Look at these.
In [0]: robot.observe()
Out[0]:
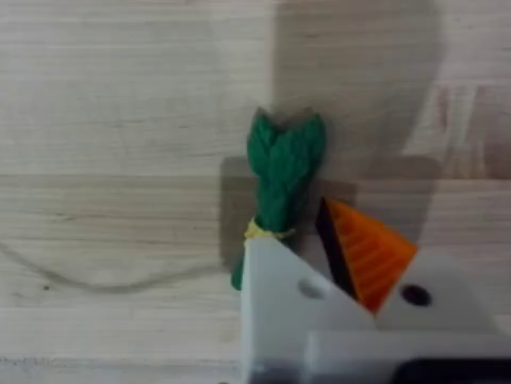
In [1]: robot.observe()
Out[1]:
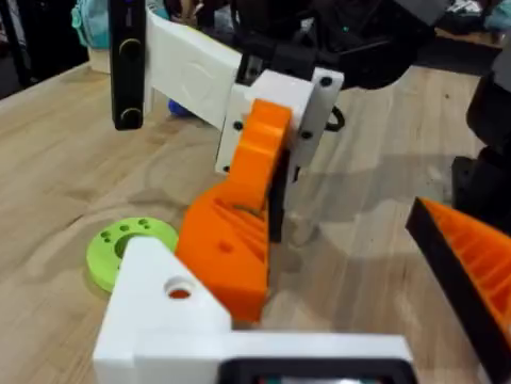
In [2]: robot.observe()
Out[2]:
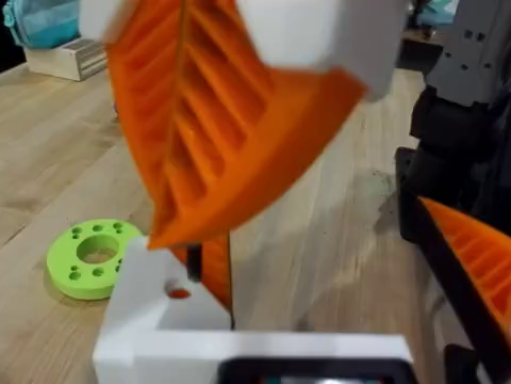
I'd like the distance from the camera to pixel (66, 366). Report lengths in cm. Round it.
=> 28 centimetres
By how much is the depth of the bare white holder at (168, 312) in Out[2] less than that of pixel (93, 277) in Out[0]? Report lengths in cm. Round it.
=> 7 centimetres
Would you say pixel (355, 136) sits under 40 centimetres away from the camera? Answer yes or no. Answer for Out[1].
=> no
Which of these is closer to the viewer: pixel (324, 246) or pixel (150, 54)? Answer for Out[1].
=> pixel (150, 54)
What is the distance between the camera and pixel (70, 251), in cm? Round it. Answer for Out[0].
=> 21 centimetres
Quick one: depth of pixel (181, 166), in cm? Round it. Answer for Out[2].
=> 11 centimetres
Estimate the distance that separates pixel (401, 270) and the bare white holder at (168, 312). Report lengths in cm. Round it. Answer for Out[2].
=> 31 centimetres
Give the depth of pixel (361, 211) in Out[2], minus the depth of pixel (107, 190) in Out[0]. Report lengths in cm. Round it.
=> 28 centimetres
